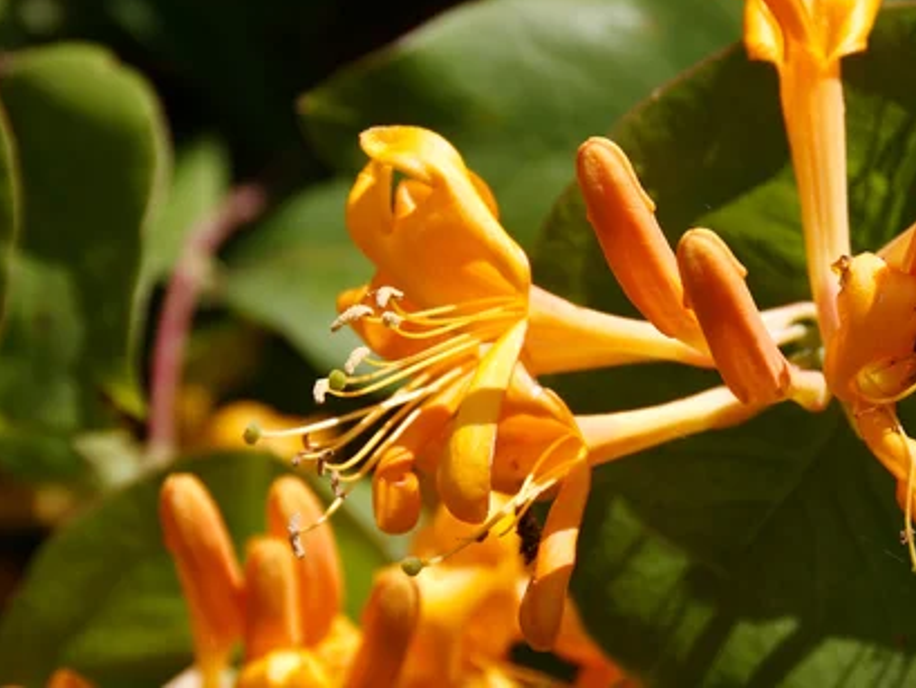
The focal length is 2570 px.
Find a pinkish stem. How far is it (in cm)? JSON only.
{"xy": [187, 305], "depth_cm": 26.2}
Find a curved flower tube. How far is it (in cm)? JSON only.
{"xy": [802, 45], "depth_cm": 18.7}
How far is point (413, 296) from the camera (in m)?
0.186
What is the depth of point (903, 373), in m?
0.175
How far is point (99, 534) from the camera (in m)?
0.227
